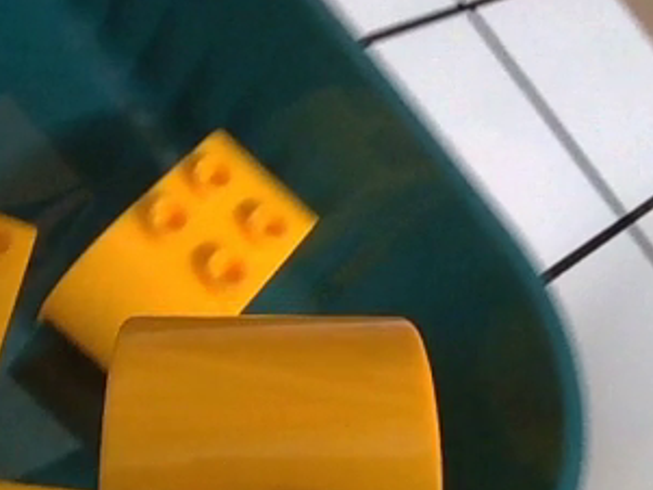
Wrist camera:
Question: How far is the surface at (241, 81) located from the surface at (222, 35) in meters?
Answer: 0.012 meters

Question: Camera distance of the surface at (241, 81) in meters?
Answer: 0.211 meters

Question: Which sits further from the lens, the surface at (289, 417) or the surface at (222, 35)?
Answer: The surface at (222, 35)

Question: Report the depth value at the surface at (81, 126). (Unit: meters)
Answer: 0.222 meters

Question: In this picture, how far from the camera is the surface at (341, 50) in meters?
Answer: 0.191 meters

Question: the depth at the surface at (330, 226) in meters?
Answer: 0.212 meters

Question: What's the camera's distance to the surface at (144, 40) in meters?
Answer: 0.225 meters

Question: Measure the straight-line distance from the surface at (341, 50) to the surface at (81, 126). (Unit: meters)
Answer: 0.075 meters

